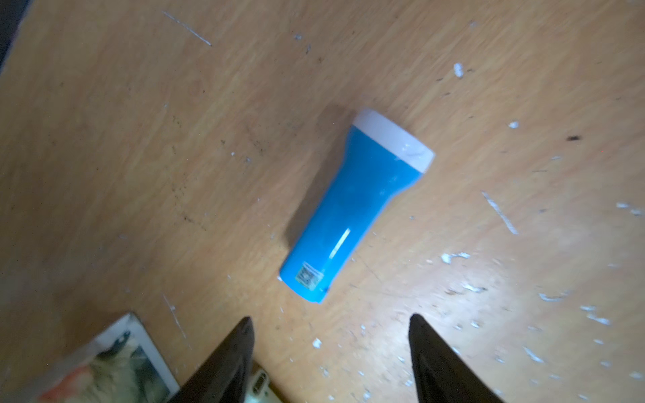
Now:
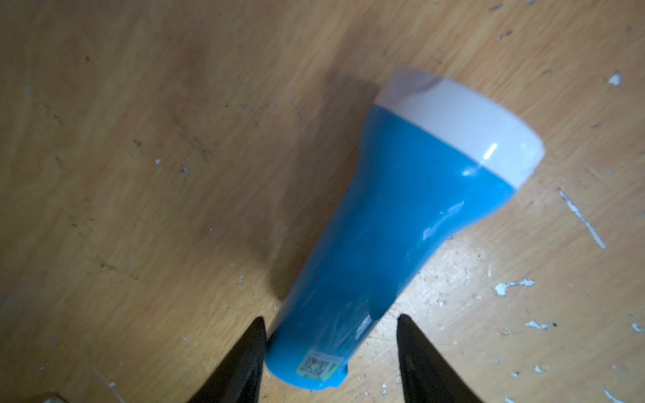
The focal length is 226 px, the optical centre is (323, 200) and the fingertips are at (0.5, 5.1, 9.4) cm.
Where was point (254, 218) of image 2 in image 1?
[286, 194]
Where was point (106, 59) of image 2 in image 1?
[214, 93]
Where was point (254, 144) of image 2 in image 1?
[292, 147]
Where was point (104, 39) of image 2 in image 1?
[215, 81]
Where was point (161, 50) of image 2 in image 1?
[246, 90]
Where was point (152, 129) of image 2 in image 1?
[232, 134]
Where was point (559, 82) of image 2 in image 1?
[479, 123]
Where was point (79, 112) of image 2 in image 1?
[192, 121]
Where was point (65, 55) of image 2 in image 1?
[191, 88]
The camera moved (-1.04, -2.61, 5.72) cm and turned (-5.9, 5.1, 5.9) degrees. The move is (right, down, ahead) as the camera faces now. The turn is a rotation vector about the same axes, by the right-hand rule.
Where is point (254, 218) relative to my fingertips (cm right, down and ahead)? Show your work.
Same point in image 1: (286, 194)
Lens distortion: small
With the camera's turn undone = (286, 194) rotated by (5.9, -5.1, -5.9) degrees = (263, 175)
Parallax in y = 175 - 218 = -43 px
Pixels from centre = 175 - 200 = -25 px
Depth = (focal length * move down - pixels from centre * move ahead) / parallax = (226 * (-2.61) - (-25) * 5.72) / (-43) = (-589.86 - (-143)) / (-43) = -446.86 / (-43) = 10.4 cm
Right of the camera = (x - centre x) * depth / focal length = (254 - 323) * 10.4 / 226 = -3.2 cm
Down from the camera = (y - centre y) * depth / focal length = (218 - 200) * 10.4 / 226 = 0.8 cm
From the fingertips = (right, down, depth) - fingertips = (-3.2, 0.8, 10.4) - (0.5, 5.1, 9.4) = (-3.7, -4.3, 1.0) cm
If I closed now, would that point be between the fingertips? no
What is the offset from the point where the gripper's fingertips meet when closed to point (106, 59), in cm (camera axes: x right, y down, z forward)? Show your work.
Same point in image 1: (214, 93)
Lens distortion: small
With the camera's turn undone = (214, 93) rotated by (5.9, -5.1, -5.9) degrees = (168, 71)
Parallax in x = 168 - 106 = 62 px
Pixels from centre = 168 - 323 = -155 px
Depth = (focal length * move right - pixels from centre * move ahead) / parallax = (226 * (-1.04) - (-155) * 5.72) / 62 = (-235.04 - (-886.6)) / 62 = 651.56 / 62 = 10.5 cm
Right of the camera ~ -10.1 cm
Down from the camera ~ -6.1 cm
From the fingertips = (right, down, depth) - fingertips = (-10.1, -6.1, 10.5) - (0.5, 5.1, 9.4) = (-10.6, -11.2, 1.1) cm
If I closed now, would that point be between the fingertips? no
